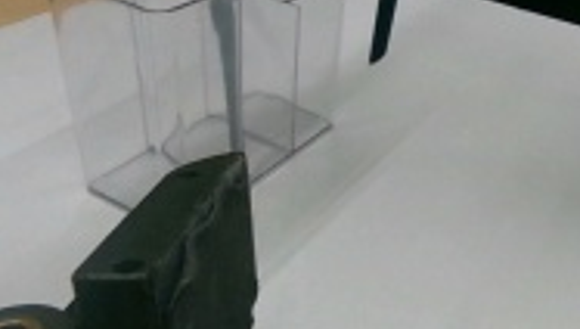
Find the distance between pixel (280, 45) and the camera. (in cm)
31.4 centimetres
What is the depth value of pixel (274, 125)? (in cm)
33.6 centimetres
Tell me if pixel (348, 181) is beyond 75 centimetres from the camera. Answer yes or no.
no
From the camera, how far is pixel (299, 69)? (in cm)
33.5 centimetres
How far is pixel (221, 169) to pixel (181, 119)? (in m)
0.184 metres
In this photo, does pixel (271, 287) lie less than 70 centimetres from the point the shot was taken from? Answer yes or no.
yes
